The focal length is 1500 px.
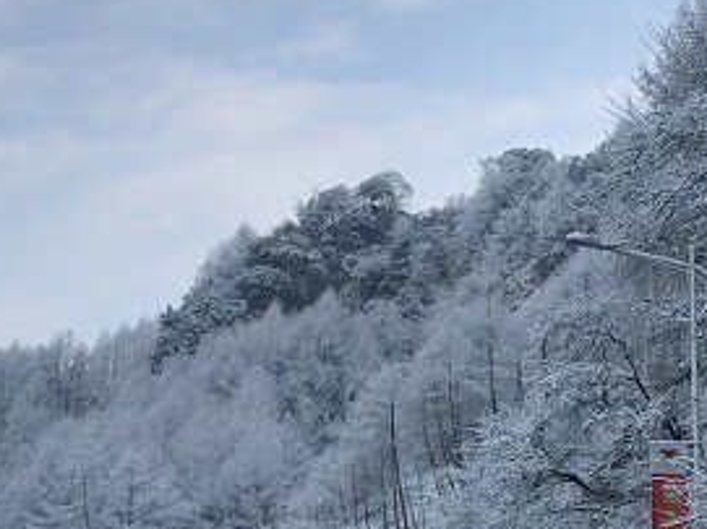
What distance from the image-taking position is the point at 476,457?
3298cm

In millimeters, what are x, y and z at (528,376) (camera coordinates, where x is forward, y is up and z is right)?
(31037, -2332, 3648)

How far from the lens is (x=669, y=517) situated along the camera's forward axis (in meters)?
22.0

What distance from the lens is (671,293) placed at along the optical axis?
28.0 meters

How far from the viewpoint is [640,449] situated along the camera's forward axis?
27.9 m

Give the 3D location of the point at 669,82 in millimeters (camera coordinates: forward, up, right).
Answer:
(29278, 3612, 6230)

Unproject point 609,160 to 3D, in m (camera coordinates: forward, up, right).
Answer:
(28.90, 2.03, 4.97)

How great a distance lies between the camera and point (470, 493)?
116ft

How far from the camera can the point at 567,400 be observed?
2872 centimetres

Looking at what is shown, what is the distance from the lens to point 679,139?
25611mm

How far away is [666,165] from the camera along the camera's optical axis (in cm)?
2601

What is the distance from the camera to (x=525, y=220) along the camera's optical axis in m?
77.9
